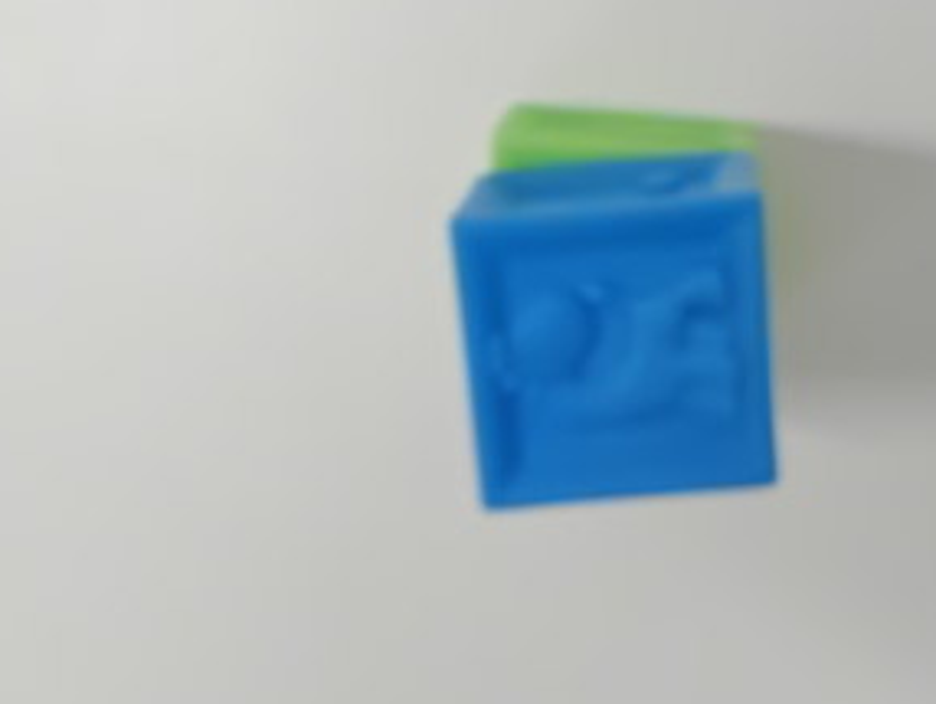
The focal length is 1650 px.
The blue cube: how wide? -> 5.2 cm
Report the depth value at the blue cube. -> 28.5 cm
